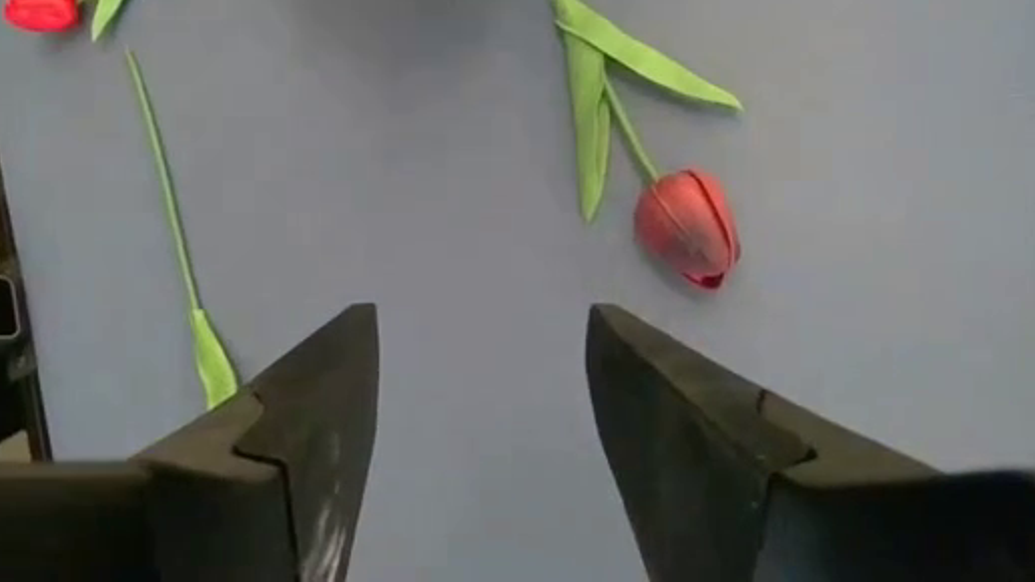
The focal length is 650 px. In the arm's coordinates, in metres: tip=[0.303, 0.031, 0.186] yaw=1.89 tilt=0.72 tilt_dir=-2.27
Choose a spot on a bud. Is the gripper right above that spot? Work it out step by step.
Bud: pixel (686, 229)
Where the gripper would land: (633, 363)
Error right in the picture ≈ 0.027 m
Error up in the picture ≈ 0.051 m
Picture right, in the arm's axes = (cos(yaw), sin(yaw)) = (cos(1.89), sin(1.89)) = (-0.314, 0.949)
Picture up, in the arm's axes = (-sin(yaw), cos(yaw)) = (-0.949, -0.314)
Move = error right × picture right + error up × picture up = 0.027 × (-0.314, 0.949) + 0.051 × (-0.949, -0.314) = (-0.057, 0.010) m
Goal = tip + move = (0.303, 0.031) + (-0.057, 0.010) = (0.246, 0.041) m
Length of the move = √((-0.057)² + 0.010²) = 0.058 m
Lined up (within 0.02 m)? 0.058 ≥ 0.02, so no
